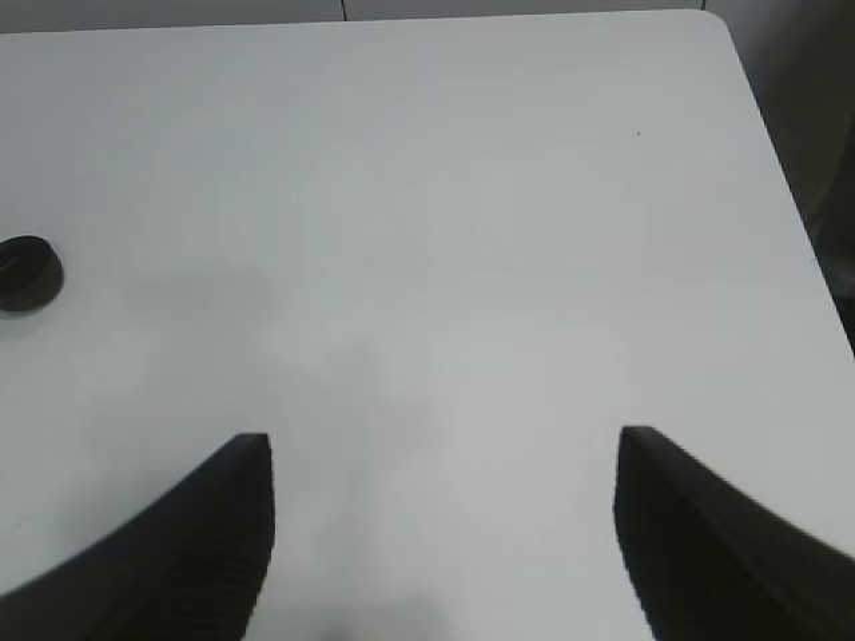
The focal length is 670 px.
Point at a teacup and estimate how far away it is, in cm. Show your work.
Pixel: (27, 274)
Edges: (32, 237), (32, 311)
Apparent size = 311 − 237 = 74 px
Actual size ≈ 5.0 cm
Depth = focal length × actual size / apparent size = 670 × 5.0 / 74 = 45.3 cm
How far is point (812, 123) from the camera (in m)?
0.760
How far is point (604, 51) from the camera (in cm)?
60.5
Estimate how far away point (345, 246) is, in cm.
47.5
